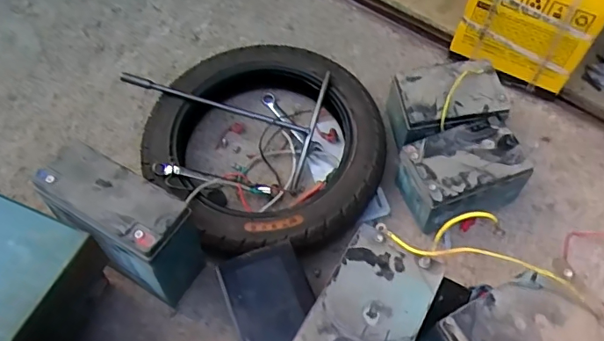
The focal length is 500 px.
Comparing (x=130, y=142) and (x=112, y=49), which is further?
(x=112, y=49)

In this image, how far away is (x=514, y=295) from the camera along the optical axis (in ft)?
1.59

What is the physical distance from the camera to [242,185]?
2.412 feet

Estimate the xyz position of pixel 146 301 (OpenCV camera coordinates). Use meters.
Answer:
(-0.215, 0.180, 0.688)

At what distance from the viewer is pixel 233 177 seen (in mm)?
773

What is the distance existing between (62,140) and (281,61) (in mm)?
407

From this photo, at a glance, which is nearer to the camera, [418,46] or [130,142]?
[130,142]

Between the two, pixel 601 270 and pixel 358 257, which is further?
pixel 601 270

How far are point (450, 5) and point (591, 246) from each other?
51.9 centimetres

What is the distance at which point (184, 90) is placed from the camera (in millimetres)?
809

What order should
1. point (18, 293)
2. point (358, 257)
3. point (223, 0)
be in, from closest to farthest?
point (358, 257), point (18, 293), point (223, 0)

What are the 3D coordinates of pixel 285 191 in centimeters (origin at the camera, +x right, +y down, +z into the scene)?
(-2.5, 3.2, 76.6)

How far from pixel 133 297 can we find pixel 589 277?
626 mm

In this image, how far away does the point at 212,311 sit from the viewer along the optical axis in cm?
65.9

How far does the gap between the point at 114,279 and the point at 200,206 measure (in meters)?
0.15

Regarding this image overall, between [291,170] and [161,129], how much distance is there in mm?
210

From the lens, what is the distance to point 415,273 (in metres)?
0.49

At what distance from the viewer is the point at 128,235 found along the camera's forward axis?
0.54 m

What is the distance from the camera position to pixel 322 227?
0.67 metres

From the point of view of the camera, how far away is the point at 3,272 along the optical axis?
2.012ft

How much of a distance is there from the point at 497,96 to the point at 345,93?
223 millimetres

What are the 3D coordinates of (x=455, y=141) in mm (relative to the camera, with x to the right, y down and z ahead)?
(211, -39, 687)

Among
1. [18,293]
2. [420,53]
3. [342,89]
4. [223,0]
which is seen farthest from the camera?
[223,0]
